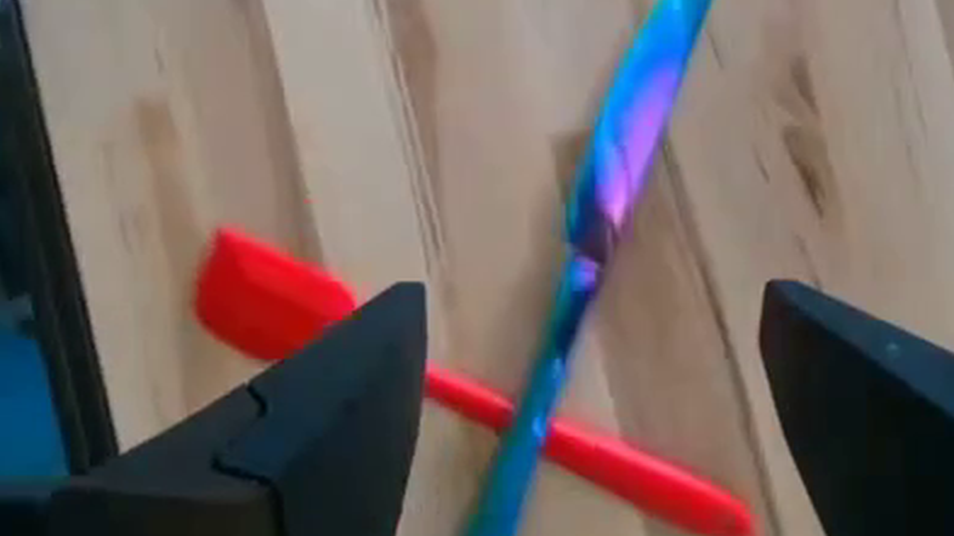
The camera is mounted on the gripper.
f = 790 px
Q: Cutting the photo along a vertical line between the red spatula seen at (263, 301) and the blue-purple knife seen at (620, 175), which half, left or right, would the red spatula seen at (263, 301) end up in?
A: left
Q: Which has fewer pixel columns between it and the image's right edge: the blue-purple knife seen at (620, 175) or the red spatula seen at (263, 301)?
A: the blue-purple knife
